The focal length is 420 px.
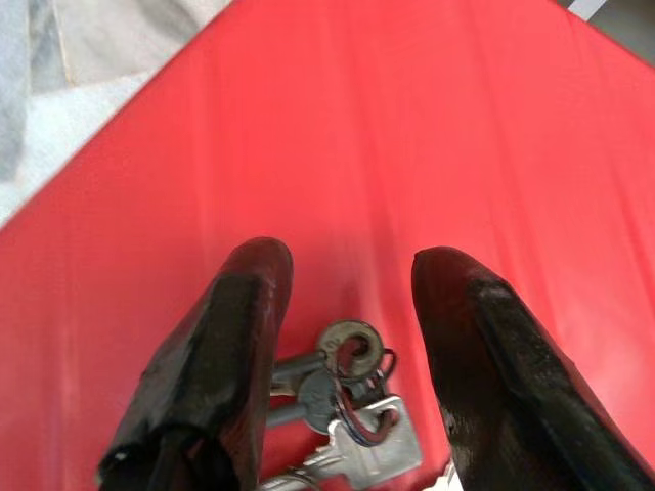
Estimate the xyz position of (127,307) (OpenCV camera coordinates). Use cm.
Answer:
(-5.3, 1.7, 11.0)

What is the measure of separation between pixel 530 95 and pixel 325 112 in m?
0.082

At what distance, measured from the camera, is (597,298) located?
0.476 ft

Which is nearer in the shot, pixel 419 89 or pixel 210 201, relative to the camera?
pixel 210 201

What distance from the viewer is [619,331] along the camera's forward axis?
143 millimetres

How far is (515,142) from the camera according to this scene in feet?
0.503

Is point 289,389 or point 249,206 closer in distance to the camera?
point 289,389

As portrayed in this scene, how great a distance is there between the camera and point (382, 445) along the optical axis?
0.358 ft

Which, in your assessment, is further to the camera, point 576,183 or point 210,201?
point 576,183

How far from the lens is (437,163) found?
13.6cm

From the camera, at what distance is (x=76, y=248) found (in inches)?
4.58

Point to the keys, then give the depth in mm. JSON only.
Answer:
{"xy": [342, 399], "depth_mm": 115}

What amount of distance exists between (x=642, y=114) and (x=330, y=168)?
0.129m

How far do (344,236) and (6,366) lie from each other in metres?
0.095

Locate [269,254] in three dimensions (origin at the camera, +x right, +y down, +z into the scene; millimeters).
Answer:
(-12, 3, 92)

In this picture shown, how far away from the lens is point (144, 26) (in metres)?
0.628

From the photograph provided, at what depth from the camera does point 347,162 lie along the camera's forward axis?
138 mm

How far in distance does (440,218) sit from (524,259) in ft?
0.131
